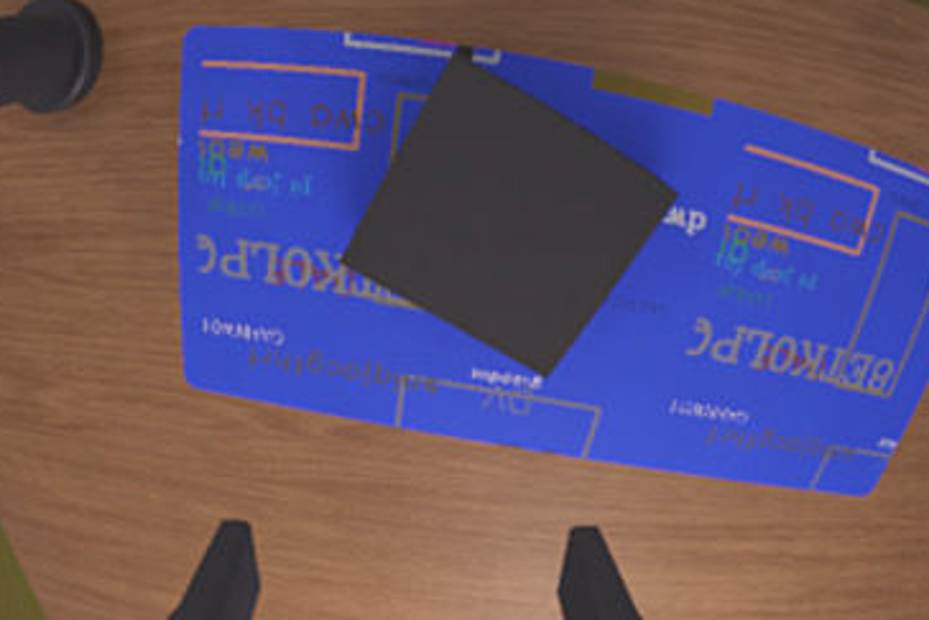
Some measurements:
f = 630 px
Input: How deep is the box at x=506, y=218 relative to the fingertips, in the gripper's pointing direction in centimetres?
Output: Roughly 25.3 cm
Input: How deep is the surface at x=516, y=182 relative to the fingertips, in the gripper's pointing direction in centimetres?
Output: Roughly 25.2 cm
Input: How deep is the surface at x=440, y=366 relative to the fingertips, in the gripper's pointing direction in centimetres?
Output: Roughly 31.6 cm
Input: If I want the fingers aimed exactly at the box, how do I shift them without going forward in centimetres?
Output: Right: 5.3 cm, up: 2.5 cm
